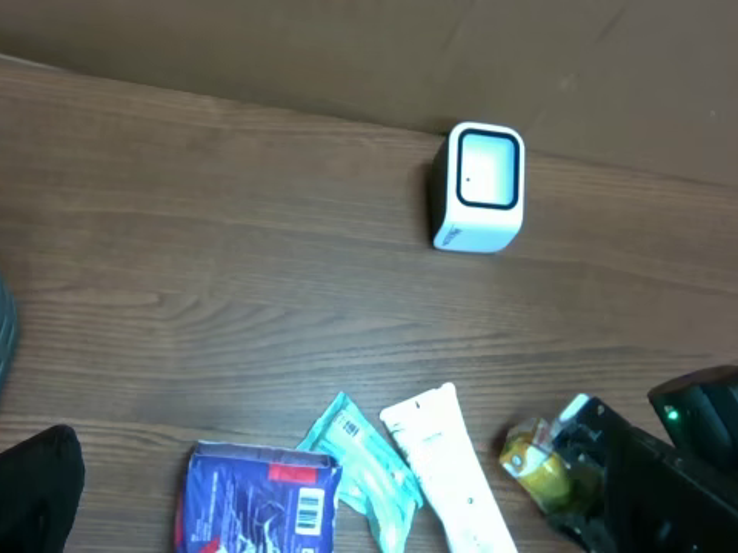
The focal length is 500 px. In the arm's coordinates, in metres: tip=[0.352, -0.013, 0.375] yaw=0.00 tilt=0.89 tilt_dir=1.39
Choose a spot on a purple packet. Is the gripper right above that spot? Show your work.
Purple packet: pixel (257, 507)
Where the gripper would land: (240, 483)
Gap right in the image ≈ 0.014 m
Gap up in the image ≈ -0.017 m
Image right, in the arm's axes = (cos(yaw), sin(yaw)) = (cos(0.00), sin(0.00)) = (1.000, 0.000)
Image up, in the arm's axes = (-sin(yaw), cos(yaw)) = (0.000, 1.000)
Move = gap right × image right + gap up × image up = 0.014 × (1.000, 0.000) + (-0.017) × (0.000, 1.000) = (0.014, -0.017) m
Goal = tip + move = (0.352, -0.013) + (0.014, -0.017) = (0.366, -0.030) m
Distance to move = √(0.014² + (-0.017)²) = 0.022 m
Lined up (within 0.02 m)? 0.022 ≥ 0.02, so no
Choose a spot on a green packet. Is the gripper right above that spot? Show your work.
Green packet: pixel (380, 492)
Where the gripper would land: (240, 483)
Gap right in the image ≈ 0.122 m
Gap up in the image ≈ -0.005 m
Image right, in the arm's axes = (cos(yaw), sin(yaw)) = (cos(0.00), sin(0.00)) = (1.000, 0.000)
Image up, in the arm's axes = (-sin(yaw), cos(yaw)) = (0.000, 1.000)
Move = gap right × image right + gap up × image up = 0.122 × (1.000, 0.000) + (-0.005) × (0.000, 1.000) = (0.122, -0.005) m
Goal = tip + move = (0.352, -0.013) + (0.122, -0.005) = (0.474, -0.018) m
Distance to move = √(0.122² + (-0.005)²) = 0.122 m
Lined up (within 0.02 m)? 0.122 ≥ 0.02, so no
